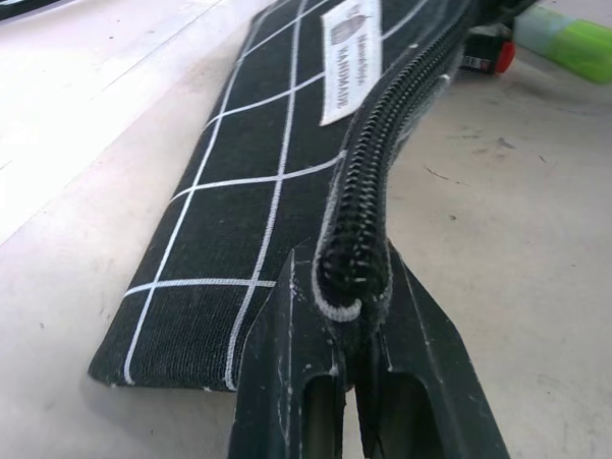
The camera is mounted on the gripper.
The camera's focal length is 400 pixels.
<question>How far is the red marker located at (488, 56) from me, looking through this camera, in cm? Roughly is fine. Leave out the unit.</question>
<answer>20</answer>
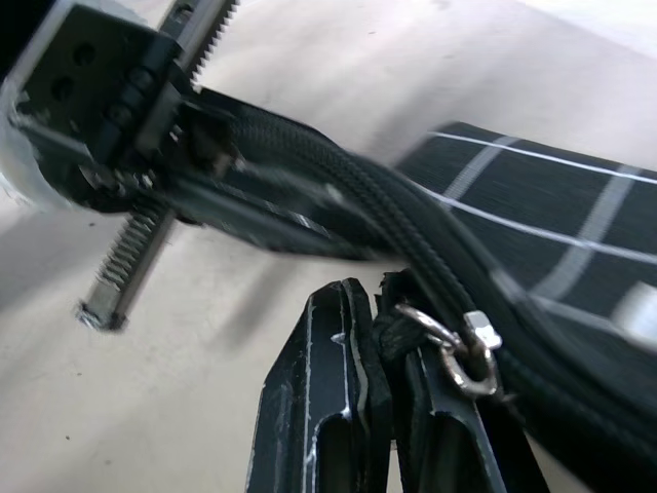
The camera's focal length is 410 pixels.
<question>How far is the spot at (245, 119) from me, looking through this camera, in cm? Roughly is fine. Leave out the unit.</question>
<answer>10</answer>
